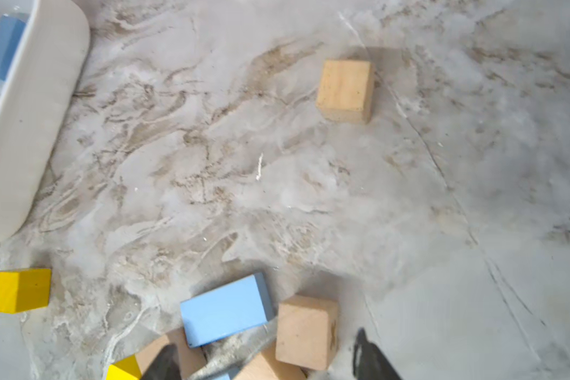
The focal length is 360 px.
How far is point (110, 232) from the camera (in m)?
0.30
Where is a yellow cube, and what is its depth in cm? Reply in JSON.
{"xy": [23, 285], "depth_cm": 29.3}
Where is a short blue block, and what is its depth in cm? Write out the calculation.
Position in the image: (221, 312)
Edge pixels: (183, 325), (269, 295)
Apparent span = √((269 - 183)² + (325 - 295)²) = 91 px
True span ≈ 6.4 cm
Depth = focal length · true span / apparent span = 360 · 6.4 / 91 = 25.3 cm
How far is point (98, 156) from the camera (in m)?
0.32
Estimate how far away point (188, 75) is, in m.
0.30
